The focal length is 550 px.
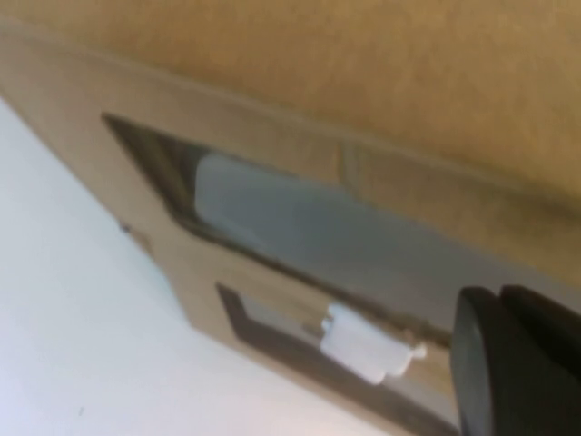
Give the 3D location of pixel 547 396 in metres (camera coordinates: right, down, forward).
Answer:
(0.035, 0.023, 0.073)

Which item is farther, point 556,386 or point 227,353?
point 227,353

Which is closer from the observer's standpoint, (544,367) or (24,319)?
(544,367)

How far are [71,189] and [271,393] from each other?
0.278 meters

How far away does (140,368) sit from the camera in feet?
1.352

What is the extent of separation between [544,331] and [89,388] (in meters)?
0.383

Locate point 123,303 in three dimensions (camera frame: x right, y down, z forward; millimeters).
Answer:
(-128, 64, 443)

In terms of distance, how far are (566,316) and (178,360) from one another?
34.8 cm

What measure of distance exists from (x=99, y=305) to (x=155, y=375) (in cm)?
8.1

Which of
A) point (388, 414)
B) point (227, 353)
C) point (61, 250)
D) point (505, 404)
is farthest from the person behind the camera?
point (61, 250)

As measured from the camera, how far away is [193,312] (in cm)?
36.5

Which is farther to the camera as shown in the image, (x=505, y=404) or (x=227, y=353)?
(x=227, y=353)

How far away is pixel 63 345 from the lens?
0.433 m

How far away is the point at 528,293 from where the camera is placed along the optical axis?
11.0 centimetres

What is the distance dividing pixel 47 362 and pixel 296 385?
0.196 metres

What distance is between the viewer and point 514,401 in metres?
0.072

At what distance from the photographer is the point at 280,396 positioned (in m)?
0.383

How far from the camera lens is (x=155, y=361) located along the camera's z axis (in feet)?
1.353

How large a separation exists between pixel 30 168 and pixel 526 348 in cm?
54.3

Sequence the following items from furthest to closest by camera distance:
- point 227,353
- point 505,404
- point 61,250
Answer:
point 61,250
point 227,353
point 505,404

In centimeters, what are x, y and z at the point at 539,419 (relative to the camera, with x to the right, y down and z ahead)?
(3.1, 2.4, 6.7)

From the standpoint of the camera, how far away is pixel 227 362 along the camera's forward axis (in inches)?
15.85

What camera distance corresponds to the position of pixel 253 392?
38.7 cm
